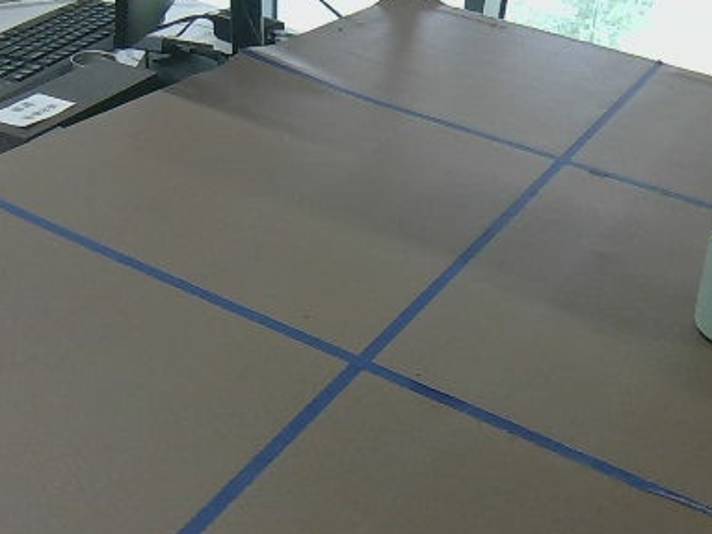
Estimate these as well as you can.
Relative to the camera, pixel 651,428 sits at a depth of 53.3 centimeters.
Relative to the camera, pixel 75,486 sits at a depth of 46.2 centimeters.
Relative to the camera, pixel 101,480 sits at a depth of 46.7 centimeters.
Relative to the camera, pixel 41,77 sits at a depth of 111.2 centimeters.
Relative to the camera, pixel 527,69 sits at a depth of 106.7 centimeters.
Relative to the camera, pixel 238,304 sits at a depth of 61.4 centimeters.
